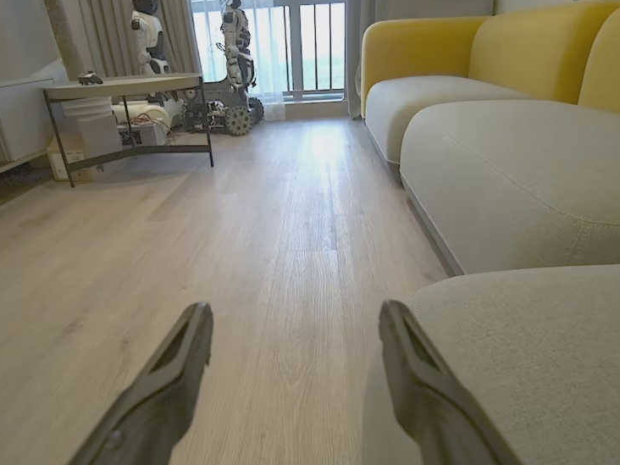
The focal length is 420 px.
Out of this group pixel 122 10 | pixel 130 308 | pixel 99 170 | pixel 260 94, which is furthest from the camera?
pixel 260 94

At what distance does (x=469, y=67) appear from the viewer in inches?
103.35

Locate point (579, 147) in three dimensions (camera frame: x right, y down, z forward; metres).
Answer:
(0.525, -0.165, 0.843)

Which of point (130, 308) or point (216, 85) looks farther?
point (216, 85)

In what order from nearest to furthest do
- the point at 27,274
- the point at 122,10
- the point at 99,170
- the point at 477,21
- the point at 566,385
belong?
the point at 566,385 → the point at 27,274 → the point at 99,170 → the point at 477,21 → the point at 122,10

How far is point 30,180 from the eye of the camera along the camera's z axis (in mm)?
2276

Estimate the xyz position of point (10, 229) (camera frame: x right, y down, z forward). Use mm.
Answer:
(-1190, -14, 1613)

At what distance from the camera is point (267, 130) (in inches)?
125.31

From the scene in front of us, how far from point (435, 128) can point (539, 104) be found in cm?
35.0

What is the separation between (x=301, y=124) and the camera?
337.2cm

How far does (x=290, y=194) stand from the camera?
180.8cm

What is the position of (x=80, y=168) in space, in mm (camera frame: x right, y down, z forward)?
(-1204, -334, 2167)

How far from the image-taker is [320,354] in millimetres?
855

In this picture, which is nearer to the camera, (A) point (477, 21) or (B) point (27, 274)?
(B) point (27, 274)

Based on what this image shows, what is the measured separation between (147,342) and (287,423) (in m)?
0.39

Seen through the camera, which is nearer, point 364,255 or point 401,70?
point 364,255

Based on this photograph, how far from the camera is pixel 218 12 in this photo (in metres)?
3.33

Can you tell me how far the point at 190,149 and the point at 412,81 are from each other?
4.045 feet

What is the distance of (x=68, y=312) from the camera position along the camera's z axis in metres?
1.04

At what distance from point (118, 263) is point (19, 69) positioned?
1.89 metres

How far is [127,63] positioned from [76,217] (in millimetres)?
2032

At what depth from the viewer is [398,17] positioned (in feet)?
10.72

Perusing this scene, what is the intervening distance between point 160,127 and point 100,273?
185.6cm
